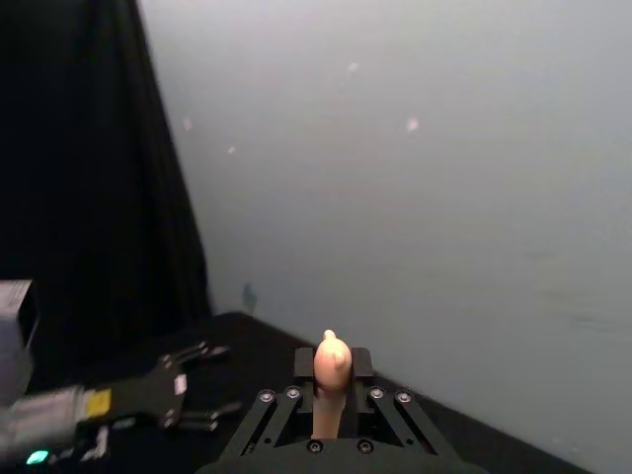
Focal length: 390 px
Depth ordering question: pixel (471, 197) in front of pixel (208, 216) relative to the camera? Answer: yes
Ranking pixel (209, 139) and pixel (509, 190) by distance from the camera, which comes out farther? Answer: pixel (209, 139)
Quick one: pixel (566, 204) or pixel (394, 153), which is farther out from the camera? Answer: pixel (394, 153)
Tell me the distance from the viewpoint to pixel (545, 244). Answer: around 36 cm
